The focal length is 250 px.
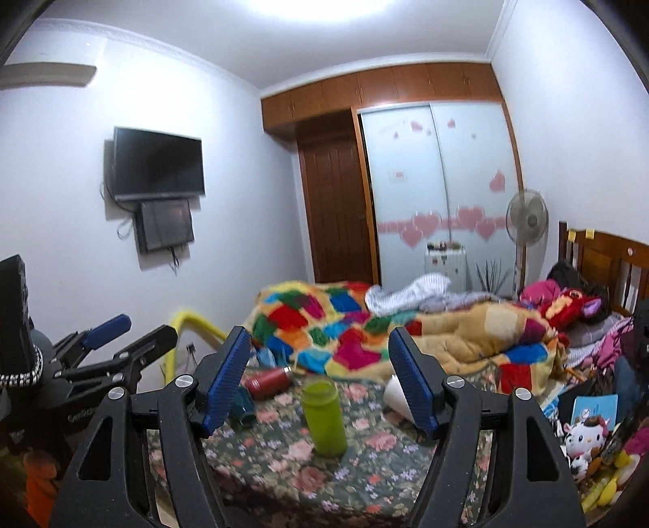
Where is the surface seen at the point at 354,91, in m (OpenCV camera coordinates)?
(0.382, -1.764, 2.038)

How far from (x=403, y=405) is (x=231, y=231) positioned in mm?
1921

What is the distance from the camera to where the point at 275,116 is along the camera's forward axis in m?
2.405

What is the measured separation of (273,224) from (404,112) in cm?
181.2

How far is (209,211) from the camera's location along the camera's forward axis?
1.774m

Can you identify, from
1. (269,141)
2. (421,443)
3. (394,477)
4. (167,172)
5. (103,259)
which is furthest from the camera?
(269,141)

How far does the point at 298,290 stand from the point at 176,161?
1165 millimetres

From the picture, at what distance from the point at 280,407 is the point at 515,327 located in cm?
78.4

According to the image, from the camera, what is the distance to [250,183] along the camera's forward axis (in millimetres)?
2296

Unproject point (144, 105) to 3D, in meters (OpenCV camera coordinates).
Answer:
(-1.137, -1.073, 1.093)

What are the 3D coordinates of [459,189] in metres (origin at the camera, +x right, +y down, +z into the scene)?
(1.312, -0.730, 1.954)

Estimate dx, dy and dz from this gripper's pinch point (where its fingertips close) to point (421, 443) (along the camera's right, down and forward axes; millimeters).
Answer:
(202, 301, 237)

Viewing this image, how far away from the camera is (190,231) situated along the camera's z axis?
1.509 m

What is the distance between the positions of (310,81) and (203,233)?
6.427 ft

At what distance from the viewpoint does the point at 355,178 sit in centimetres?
289.6

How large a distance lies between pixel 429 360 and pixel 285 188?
308.9 centimetres

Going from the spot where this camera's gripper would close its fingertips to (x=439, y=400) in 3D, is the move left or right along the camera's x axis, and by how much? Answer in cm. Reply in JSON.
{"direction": "right", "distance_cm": 4.0}

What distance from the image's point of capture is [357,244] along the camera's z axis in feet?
10.097

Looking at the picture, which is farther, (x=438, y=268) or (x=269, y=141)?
(x=269, y=141)

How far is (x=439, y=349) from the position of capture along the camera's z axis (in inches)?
29.62

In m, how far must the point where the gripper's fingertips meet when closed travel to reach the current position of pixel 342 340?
0.910

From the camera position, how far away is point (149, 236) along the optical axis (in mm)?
1207

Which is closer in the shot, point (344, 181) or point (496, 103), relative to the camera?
point (496, 103)

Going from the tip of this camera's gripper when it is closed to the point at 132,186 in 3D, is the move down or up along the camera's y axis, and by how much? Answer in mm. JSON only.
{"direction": "up", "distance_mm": 497}

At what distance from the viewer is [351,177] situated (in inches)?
114.69

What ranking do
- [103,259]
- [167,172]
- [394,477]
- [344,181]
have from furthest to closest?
[344,181] → [167,172] → [103,259] → [394,477]
